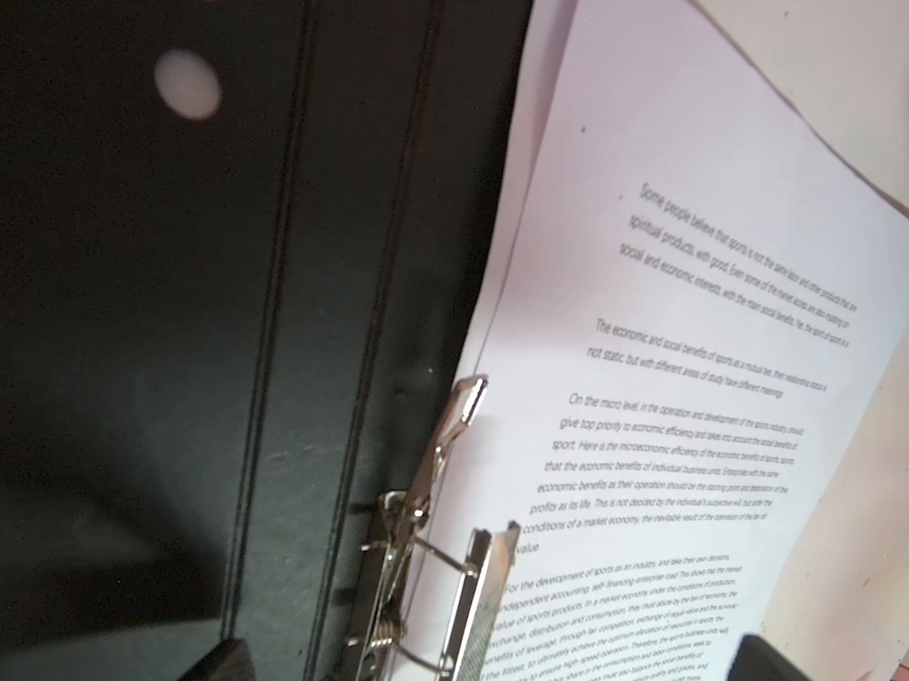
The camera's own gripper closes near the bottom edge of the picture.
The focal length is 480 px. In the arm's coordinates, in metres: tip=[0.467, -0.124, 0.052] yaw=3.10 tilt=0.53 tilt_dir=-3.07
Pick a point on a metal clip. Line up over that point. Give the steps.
Metal clip: pixel (404, 507)
Going straight down, the gripper lands at: (448, 628)
Gap right in the picture: about -0.002 m
Gap up in the picture: about 0.020 m
Picture right, in the arm's axes = (cos(yaw), sin(yaw)) = (cos(3.10), sin(3.10)) = (-0.999, 0.042)
Picture up, in the arm's axes = (-sin(yaw), cos(yaw)) = (-0.042, -0.999)
Move = gap right * picture right + gap up * picture up = -0.002 * (-0.999, 0.042) + 0.020 * (-0.042, -0.999) = (0.001, -0.020) m
Goal = tip + move = (0.467, -0.124) + (0.001, -0.020) = (0.468, -0.144) m
Length of the move = sqrt(0.001^2 + (-0.020)^2) = 0.02002 m
Lined up to begin with (within 0.02 m)? 0.02002 >= 0.02, so no
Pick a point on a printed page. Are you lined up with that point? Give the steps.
Printed page: pixel (715, 277)
Going straight down, the gripper lands at: (448, 628)
Gap right in the picture: about 0.102 m
Gap up in the picture: about 0.058 m
Picture right, in the arm's axes = (cos(yaw), sin(yaw)) = (cos(3.10), sin(3.10)) = (-0.999, 0.042)
Picture up, in the arm's axes = (-sin(yaw), cos(yaw)) = (-0.042, -0.999)
Move = gap right * picture right + gap up * picture up = 0.102 * (-0.999, 0.042) + 0.058 * (-0.042, -0.999) = (-0.104, -0.054) m
Goal = tip + move = (0.467, -0.124) + (-0.104, -0.054) = (0.363, -0.178) m
Length of the move = sqrt((-0.104)^2 + (-0.054)^2) = 0.117 m
Lined up (within 0.02 m)? 0.117 >= 0.02, so no
